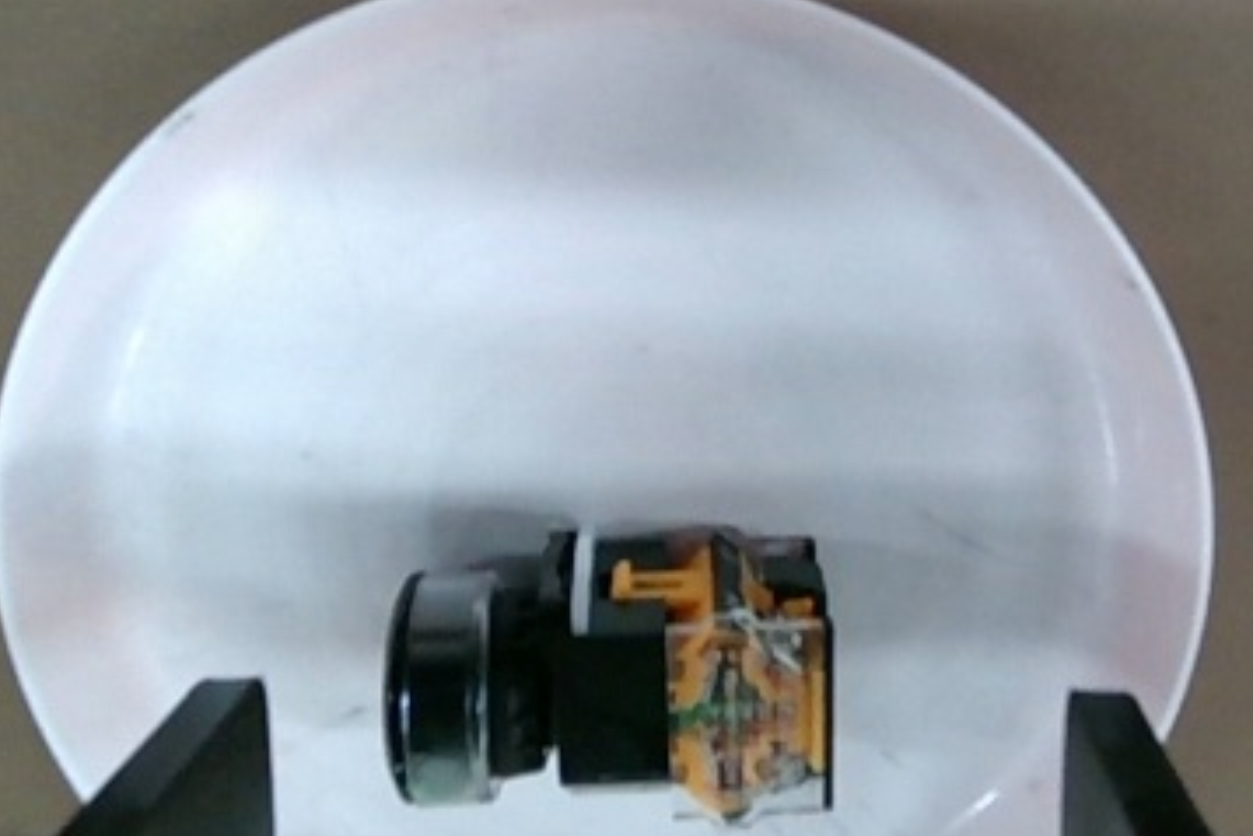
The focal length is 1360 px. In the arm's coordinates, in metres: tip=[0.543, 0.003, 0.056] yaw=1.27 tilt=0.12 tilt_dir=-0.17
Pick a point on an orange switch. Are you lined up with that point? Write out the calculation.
Orange switch: at (617, 704)
Where the gripper would land: (692, 517)
Offset right in the image ≈ -0.011 m
Offset up in the image ≈ -0.018 m
Image right, in the arm's axes = (cos(yaw), sin(yaw)) = (cos(1.27), sin(1.27)) = (0.296, 0.955)
Image up, in the arm's axes = (-sin(yaw), cos(yaw)) = (-0.955, 0.296)
Move = offset right × image right + offset up × image up = -0.011 × (0.296, 0.955) + (-0.018) × (-0.955, 0.296) = (0.014, -0.016) m
Goal = tip + move = (0.543, 0.003) + (0.014, -0.016) = (0.557, -0.013) m
Distance to move = √(0.014² + (-0.016)²) = 0.021 m
Lined up (within 0.02 m)? 0.021 ≥ 0.02, so no
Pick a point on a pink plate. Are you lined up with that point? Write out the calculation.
Pink plate: at (589, 225)
Where the gripper would land: (692, 517)
Offset right in the image ≈ -0.014 m
Offset up in the image ≈ 0.049 m
Image right, in the arm's axes = (cos(yaw), sin(yaw)) = (cos(1.27), sin(1.27)) = (0.296, 0.955)
Image up, in the arm's axes = (-sin(yaw), cos(yaw)) = (-0.955, 0.296)
Move = offset right × image right + offset up × image up = -0.014 × (0.296, 0.955) + 0.049 × (-0.955, 0.296) = (-0.051, 0.001) m
Goal = tip + move = (0.543, 0.003) + (-0.051, 0.001) = (0.492, 0.004) m
Distance to move = √((-0.051)² + 0.001²) = 0.051 m
Lined up (within 0.02 m)? 0.051 ≥ 0.02, so no
